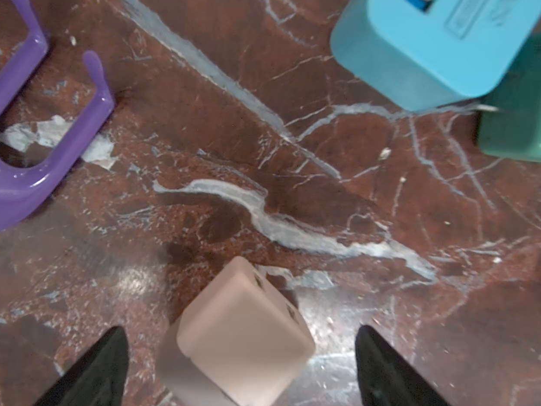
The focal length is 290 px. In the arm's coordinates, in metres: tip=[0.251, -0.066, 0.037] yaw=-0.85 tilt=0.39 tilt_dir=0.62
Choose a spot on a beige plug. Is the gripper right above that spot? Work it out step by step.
Beige plug: at (238, 346)
Going straight down, the gripper lands at: (238, 333)
Gap right in the image ~ 0.000 m
Gap up in the image ~ -0.004 m
Image right, in the arm's axes = (cos(yaw), sin(yaw)) = (cos(-0.85), sin(-0.85)) = (0.660, -0.751)
Image up, in the arm's axes = (-sin(yaw), cos(yaw)) = (0.751, 0.660)
Move = gap right * image right + gap up * image up = 0.000 * (0.660, -0.751) + (-0.004) * (0.751, 0.660) = (-0.003, -0.003) m
Goal = tip + move = (0.251, -0.066) + (-0.003, -0.003) = (0.248, -0.069) m
Length of the move = sqrt((-0.003)**2 + (-0.003)**2) = 0.004 m
Lined up (within 0.02 m)? 0.004 < 0.02, so yes
